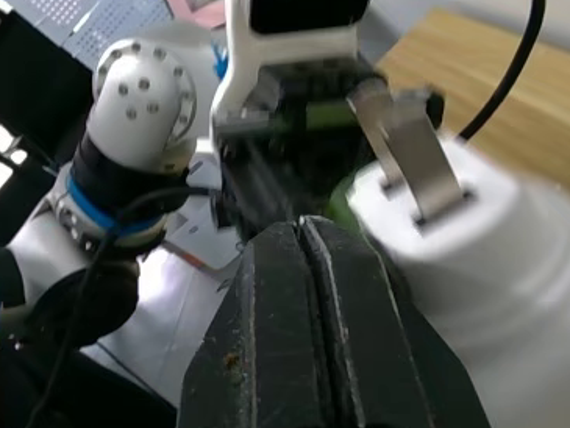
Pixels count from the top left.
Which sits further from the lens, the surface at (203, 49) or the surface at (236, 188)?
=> surface at (203, 49)
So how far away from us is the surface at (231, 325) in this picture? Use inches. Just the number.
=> 2.9
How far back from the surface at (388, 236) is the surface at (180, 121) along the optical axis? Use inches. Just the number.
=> 7.6
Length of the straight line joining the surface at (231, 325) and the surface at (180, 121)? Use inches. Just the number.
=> 9.4
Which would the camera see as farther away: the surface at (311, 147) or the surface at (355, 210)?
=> surface at (311, 147)
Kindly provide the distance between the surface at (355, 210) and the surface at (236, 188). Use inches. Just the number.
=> 2.7
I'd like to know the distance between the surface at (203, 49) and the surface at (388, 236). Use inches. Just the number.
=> 8.1
